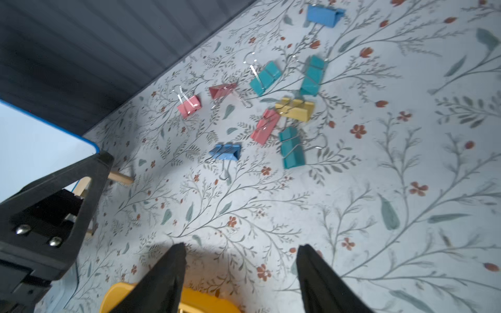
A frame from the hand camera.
A ruler laid along the yellow clip at <296, 109> would read about 5 cm.
The real width of the yellow clip at <296, 109> is roughly 3 cm.
The range from the camera to the pink clip at <267, 123> is 27 cm.
